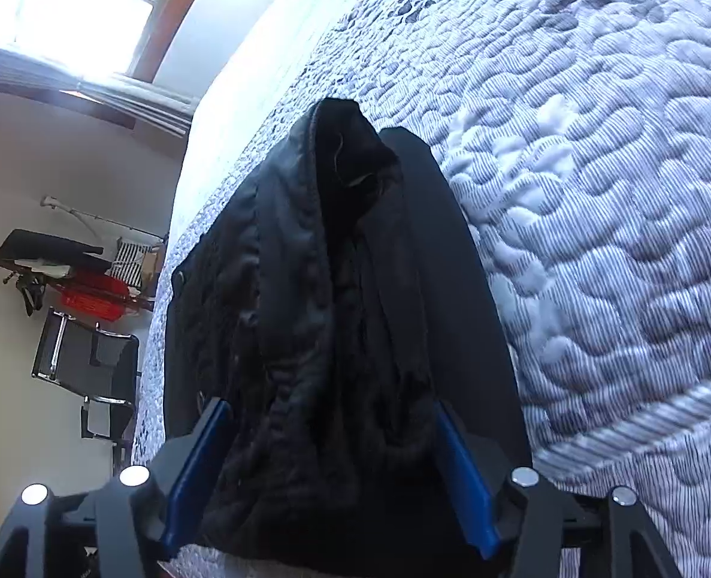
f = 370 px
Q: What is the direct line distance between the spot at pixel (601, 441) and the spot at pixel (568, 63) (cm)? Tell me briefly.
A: Straight line: 18.8 cm.
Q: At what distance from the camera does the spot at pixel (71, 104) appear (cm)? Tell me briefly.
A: It's roughly 149.7 cm from the lens.
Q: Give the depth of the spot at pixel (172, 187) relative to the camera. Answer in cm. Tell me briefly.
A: The camera is 212.5 cm from the spot at pixel (172, 187).
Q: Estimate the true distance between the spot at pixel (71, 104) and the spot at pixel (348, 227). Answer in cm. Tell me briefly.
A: My estimate is 240.9 cm.
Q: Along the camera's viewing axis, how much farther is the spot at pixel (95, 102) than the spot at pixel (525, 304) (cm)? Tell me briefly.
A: Close to 136.2 cm.
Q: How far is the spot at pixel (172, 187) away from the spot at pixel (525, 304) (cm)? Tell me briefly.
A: The distance is about 243.6 cm.
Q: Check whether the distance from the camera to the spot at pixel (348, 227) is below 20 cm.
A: yes
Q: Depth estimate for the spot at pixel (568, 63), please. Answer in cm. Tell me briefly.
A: I'd say 14.9 cm.
